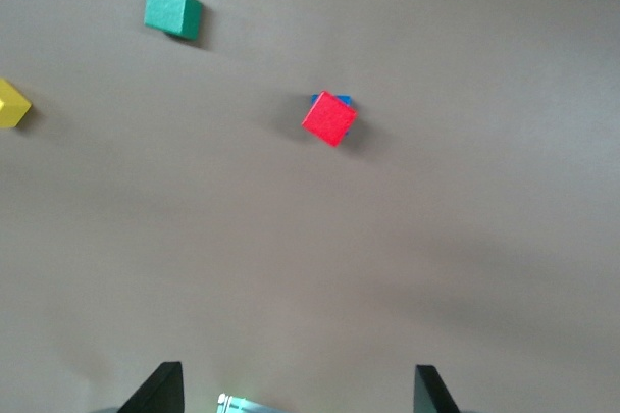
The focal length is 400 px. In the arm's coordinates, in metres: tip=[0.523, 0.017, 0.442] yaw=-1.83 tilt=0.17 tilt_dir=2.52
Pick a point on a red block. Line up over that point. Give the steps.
Red block: pixel (329, 117)
Where the gripper would land: (336, 189)
Error right in the picture: about -0.004 m
Error up in the picture: about 0.104 m
Picture right, in the arm's axes = (cos(yaw), sin(yaw)) = (cos(-1.83), sin(-1.83)) = (-0.256, -0.967)
Picture up, in the arm's axes = (-sin(yaw), cos(yaw)) = (0.967, -0.256)
Move = error right * picture right + error up * picture up = -0.004 * (-0.256, -0.967) + 0.104 * (0.967, -0.256) = (0.102, -0.023) m
Target = tip + move = (0.523, 0.017) + (0.102, -0.023) = (0.625, -0.006) m
Distance to move = sqrt(0.102^2 + (-0.023)^2) = 0.105 m
Lined up before the move (within 0.02 m)? 0.105 >= 0.02, so no
